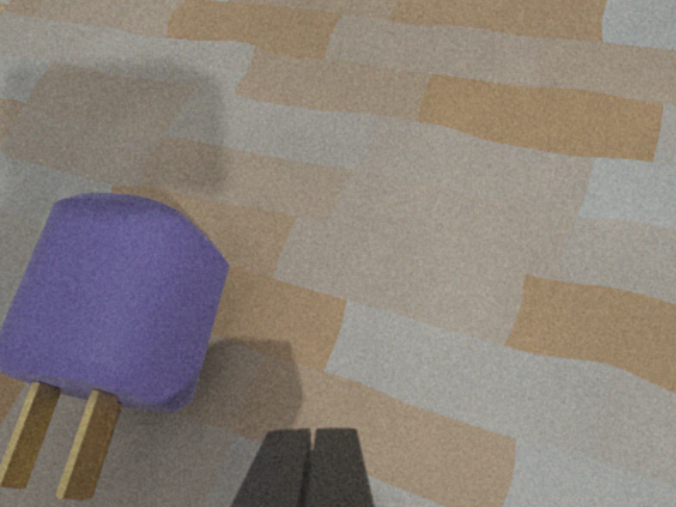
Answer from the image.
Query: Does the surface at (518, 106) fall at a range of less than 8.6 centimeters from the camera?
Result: no
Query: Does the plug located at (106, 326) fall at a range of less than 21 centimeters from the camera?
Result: yes
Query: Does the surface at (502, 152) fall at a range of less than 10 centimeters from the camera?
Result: no
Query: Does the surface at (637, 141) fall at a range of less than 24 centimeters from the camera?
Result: yes
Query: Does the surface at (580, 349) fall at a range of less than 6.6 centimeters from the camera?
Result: no
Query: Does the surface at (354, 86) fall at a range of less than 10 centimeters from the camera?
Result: no
